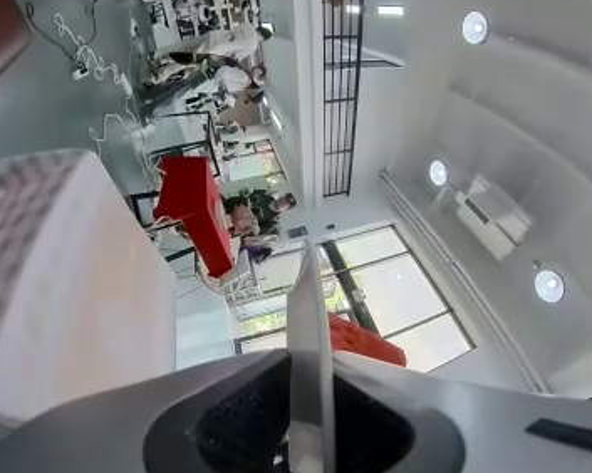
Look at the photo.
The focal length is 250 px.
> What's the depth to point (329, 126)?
5.17 m.
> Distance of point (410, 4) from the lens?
3.78 m.
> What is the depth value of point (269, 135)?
8.36 m.
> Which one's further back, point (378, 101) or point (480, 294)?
Point (378, 101).
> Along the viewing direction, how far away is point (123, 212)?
0.67 m.
